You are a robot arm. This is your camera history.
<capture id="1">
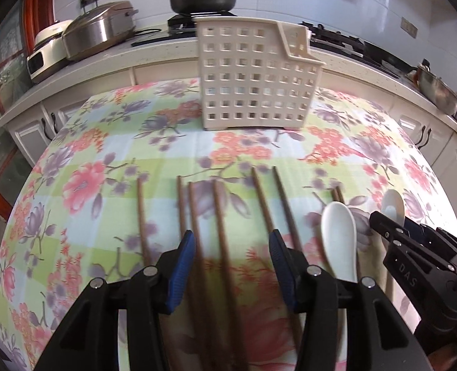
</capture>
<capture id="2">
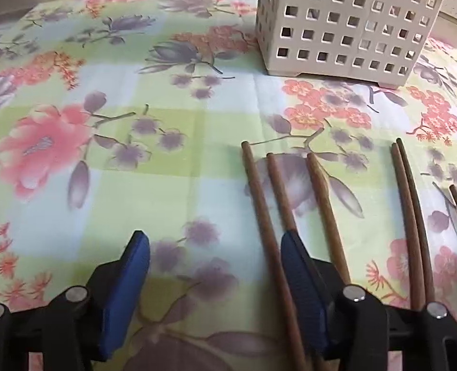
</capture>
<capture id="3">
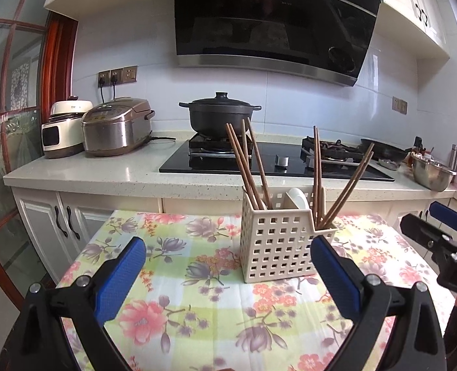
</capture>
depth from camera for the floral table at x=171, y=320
23.3 centimetres
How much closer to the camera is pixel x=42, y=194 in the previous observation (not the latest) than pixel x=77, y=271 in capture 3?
13.3 centimetres
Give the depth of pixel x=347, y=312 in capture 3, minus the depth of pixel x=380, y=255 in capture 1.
-7.4 centimetres
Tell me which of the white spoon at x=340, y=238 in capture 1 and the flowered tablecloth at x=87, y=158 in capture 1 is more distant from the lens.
The flowered tablecloth
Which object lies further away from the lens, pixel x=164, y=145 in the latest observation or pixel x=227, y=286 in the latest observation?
Pixel x=164, y=145 in the latest observation
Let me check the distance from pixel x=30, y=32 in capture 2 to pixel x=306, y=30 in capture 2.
32.3 centimetres
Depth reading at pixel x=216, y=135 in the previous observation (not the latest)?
18.2 centimetres
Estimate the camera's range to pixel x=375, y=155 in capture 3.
82.7 centimetres
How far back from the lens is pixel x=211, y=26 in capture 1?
13.6 centimetres
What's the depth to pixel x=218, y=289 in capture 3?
29.7 centimetres
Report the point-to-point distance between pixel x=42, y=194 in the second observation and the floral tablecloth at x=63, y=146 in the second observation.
3.7 centimetres
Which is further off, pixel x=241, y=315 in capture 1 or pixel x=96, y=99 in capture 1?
Pixel x=96, y=99 in capture 1
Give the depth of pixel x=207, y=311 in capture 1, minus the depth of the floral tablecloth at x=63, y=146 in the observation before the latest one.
-5.1 centimetres
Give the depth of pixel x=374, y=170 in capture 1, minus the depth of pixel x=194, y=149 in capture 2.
3.7 centimetres
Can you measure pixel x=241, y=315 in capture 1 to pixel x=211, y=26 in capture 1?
25.1 centimetres
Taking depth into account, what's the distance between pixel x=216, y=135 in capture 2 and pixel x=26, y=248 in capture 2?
13.0 centimetres
